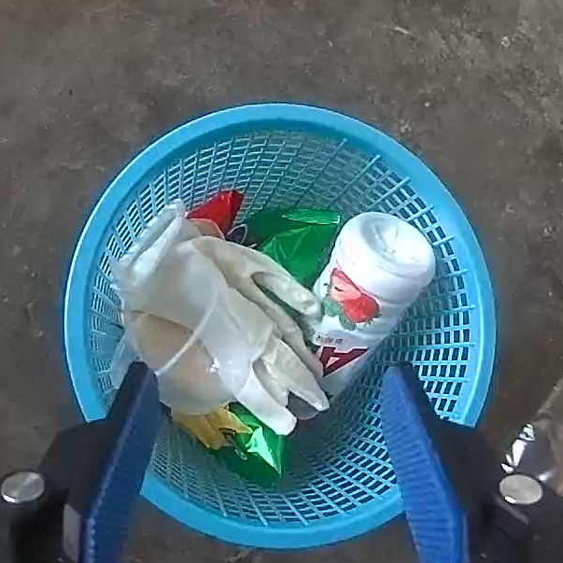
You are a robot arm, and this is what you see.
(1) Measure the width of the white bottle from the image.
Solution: ~6.0 cm
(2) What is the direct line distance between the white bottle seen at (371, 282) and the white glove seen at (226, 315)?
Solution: ~9.1 cm
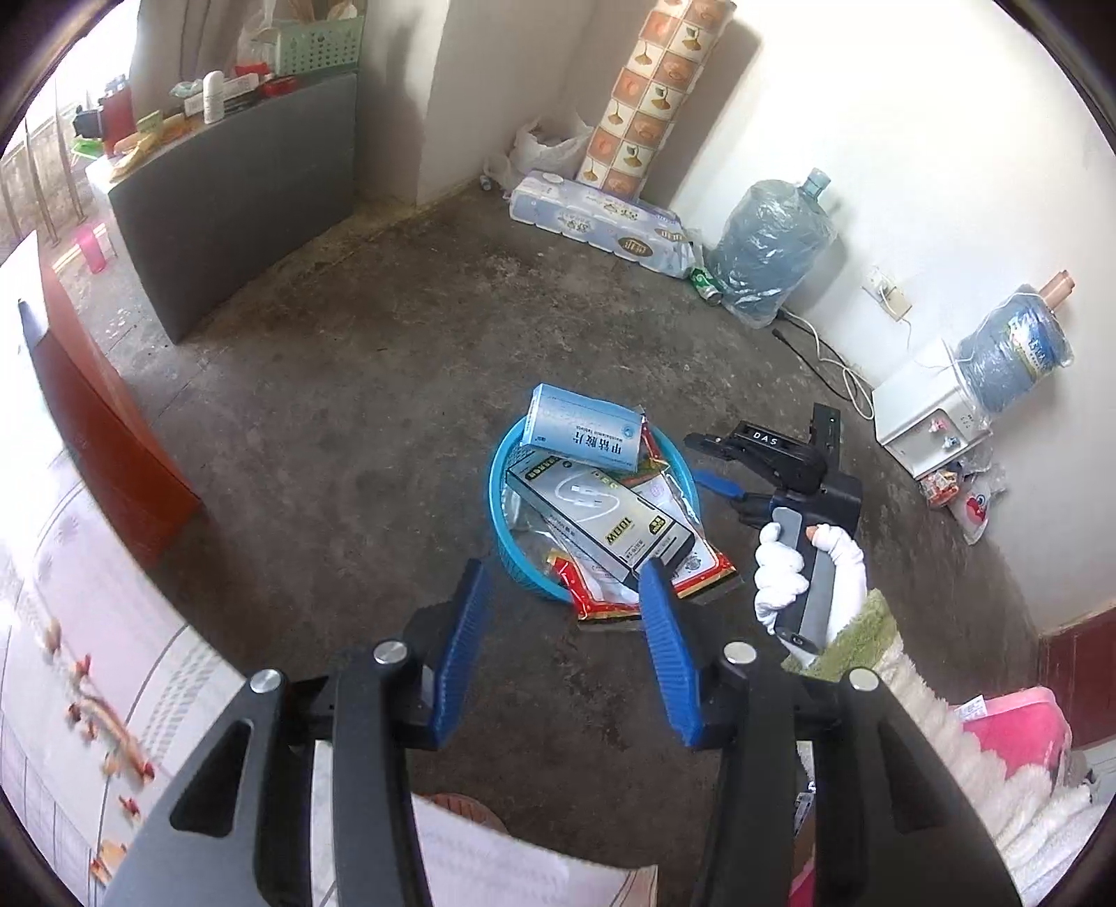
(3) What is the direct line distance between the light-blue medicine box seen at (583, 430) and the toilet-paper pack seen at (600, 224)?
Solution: ~76.7 cm
